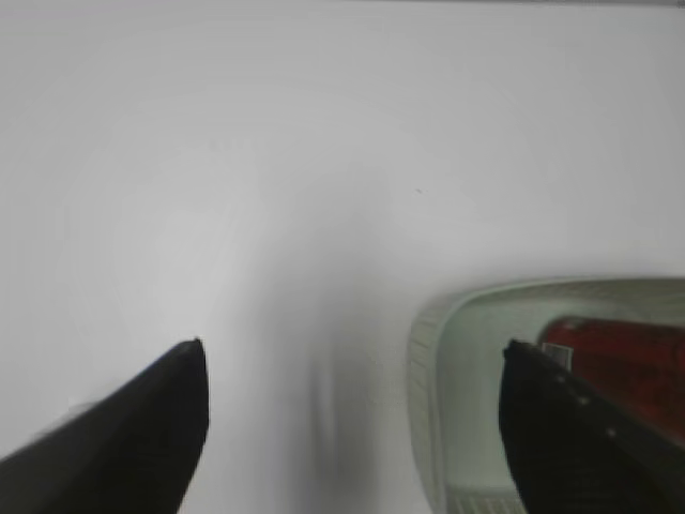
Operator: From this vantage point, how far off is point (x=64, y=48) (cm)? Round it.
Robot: That's 33 cm.
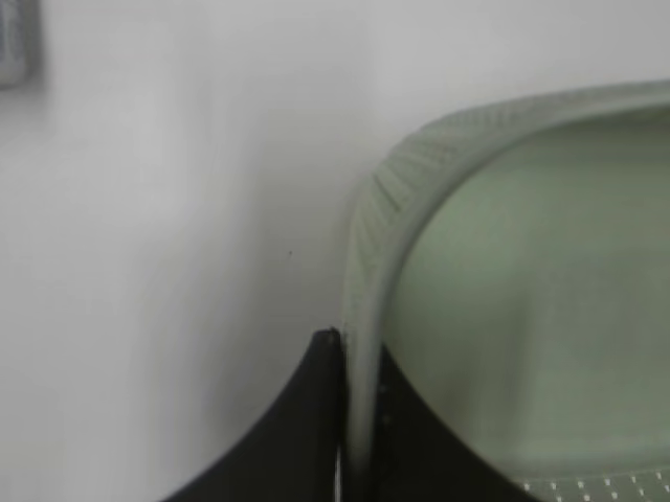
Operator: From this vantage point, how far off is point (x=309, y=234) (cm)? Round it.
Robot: That's 24 cm.
